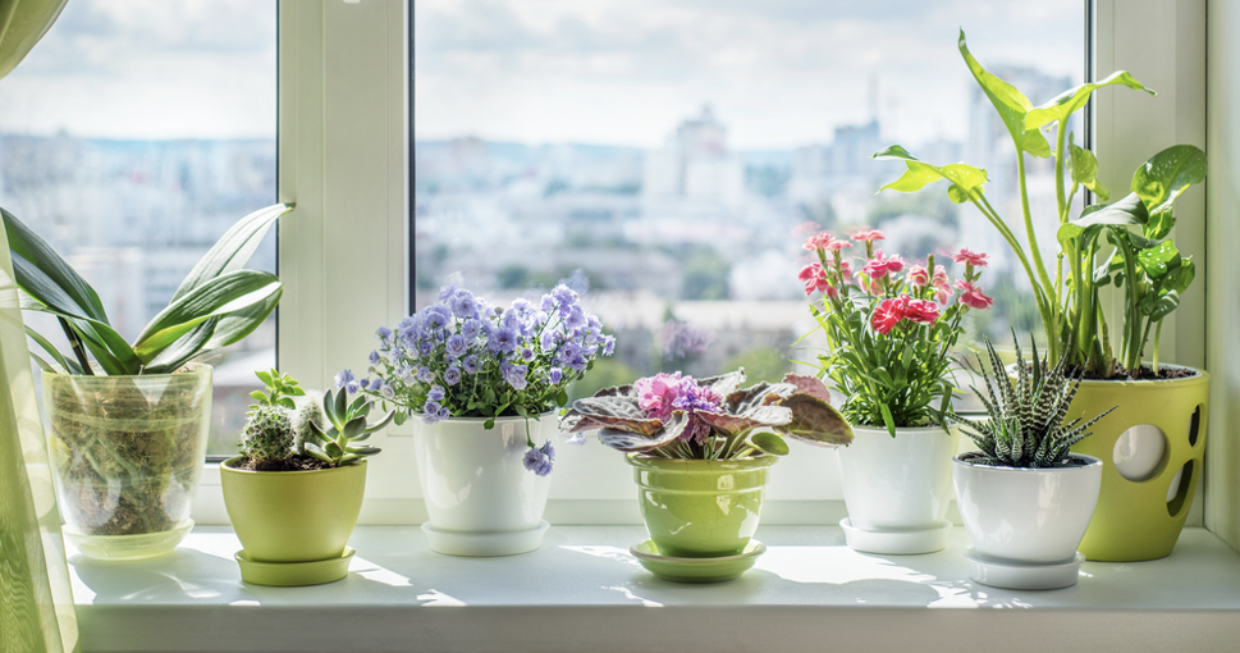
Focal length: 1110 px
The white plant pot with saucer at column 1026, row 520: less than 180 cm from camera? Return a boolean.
true

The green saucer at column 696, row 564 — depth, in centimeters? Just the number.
90.9

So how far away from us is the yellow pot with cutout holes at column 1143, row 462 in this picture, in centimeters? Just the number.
96.1

